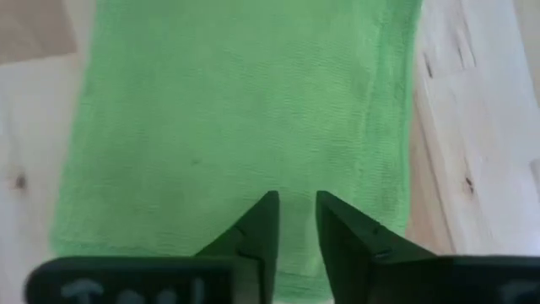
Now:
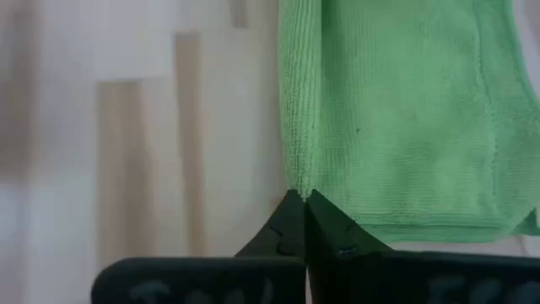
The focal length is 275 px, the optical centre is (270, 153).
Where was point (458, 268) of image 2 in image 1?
on the gripper
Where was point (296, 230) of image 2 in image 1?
on the gripper
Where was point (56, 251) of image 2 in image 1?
out of view
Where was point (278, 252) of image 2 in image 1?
on the gripper
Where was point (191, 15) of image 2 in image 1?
out of view
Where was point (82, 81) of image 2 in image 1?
out of view
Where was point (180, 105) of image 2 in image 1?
out of view
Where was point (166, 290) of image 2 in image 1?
on the gripper
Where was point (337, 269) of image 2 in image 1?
on the gripper
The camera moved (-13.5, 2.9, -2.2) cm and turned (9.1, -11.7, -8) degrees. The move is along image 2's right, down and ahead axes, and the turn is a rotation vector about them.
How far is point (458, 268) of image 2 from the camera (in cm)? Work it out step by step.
In image 1: it moves with the camera, so can't triangulate
Depth by eye: about 3.5 cm
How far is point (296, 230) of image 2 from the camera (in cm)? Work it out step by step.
In image 1: it moves with the camera, so can't triangulate
Depth by eye: about 7.1 cm
